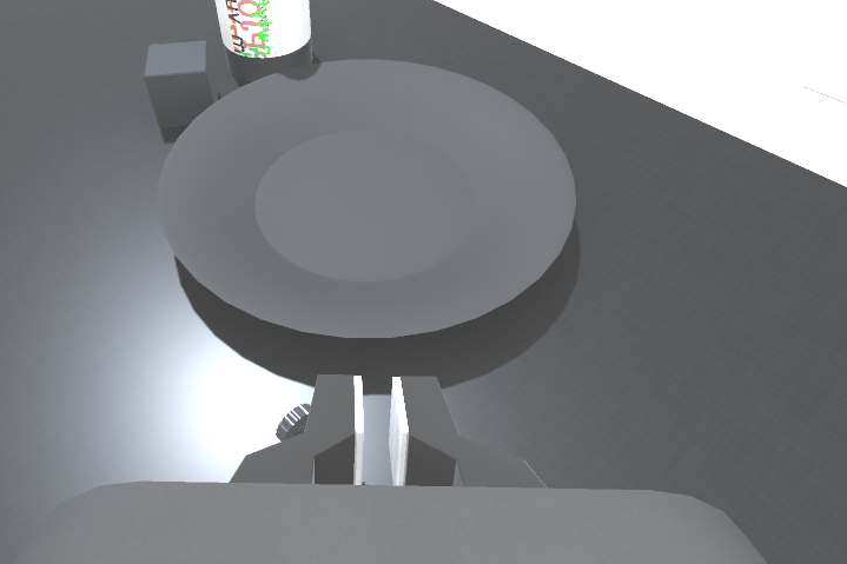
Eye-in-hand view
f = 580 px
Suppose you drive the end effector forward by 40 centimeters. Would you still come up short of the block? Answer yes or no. No
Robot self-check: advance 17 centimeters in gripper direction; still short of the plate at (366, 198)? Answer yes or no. No
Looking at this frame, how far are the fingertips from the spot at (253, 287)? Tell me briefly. Around 7.3 centimeters to the spot at (253, 287).
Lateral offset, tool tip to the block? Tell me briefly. Approximately 8.8 centimeters to the left.
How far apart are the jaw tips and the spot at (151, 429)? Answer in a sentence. The fingertips are 8.1 centimeters from the spot at (151, 429).
